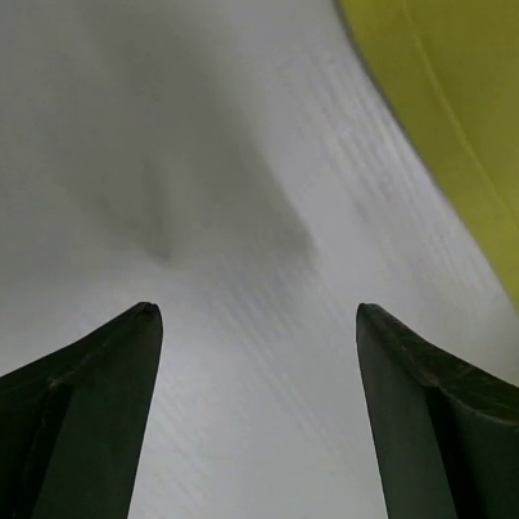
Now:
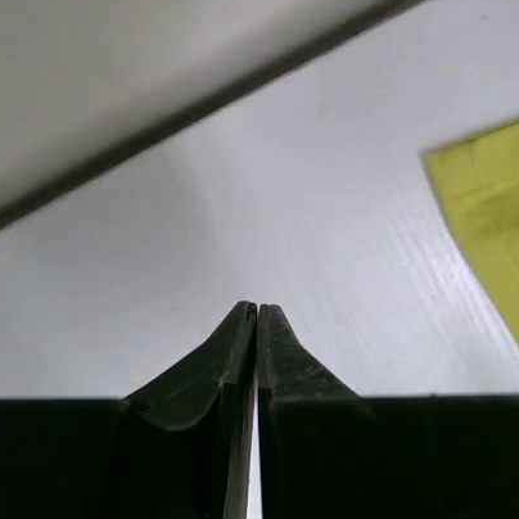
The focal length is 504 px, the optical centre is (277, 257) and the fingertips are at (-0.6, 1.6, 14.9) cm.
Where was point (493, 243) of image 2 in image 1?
[411, 45]
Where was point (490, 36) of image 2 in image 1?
out of view
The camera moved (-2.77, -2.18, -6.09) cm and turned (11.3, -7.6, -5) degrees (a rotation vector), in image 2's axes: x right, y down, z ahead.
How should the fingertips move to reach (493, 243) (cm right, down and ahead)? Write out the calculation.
In image 1: (411, 45)
Lens distortion: small
With the camera's turn undone = (411, 45) rotated by (-11.3, 7.6, 5) degrees = (489, 162)
Disparity in y = 162 - 243 = -81 px
Pixels from centre = 162 - 257 = -95 px
Depth = (focal length * move down - pixels from centre * move ahead) / disparity = (504 * (-2.18) - (-95) * (-6.09)) / (-81) = (-1098.72 - 578.55) / (-81) = -1677.27 / (-81) = 20.7 cm
Right of the camera = (x - centre x) * depth / focal length = (493 - 277) * 20.7 / 504 = 8.9 cm
Down from the camera = (y - centre y) * depth / focal length = (243 - 257) * 20.7 / 504 = -0.6 cm
Offset = (right, down, depth) - fingertips = (8.9, -0.6, 20.7) - (-0.6, 1.6, 14.9) = (9.5, -2.2, 5.8) cm
If I closed now, would that point be between the fingertips? no
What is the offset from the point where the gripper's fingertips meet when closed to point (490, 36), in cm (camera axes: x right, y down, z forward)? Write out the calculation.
In image 1: out of view, so can't triangulate
Depth ~ 18.9 cm
Right of the camera ~ 8.1 cm
Down from the camera ~ -8.4 cm
Offset = (right, down, depth) - fingertips = (8.1, -8.4, 18.9) - (-0.6, 1.6, 14.9) = (8.7, -10.0, 4.0) cm
If I closed now, would that point be between the fingertips? no
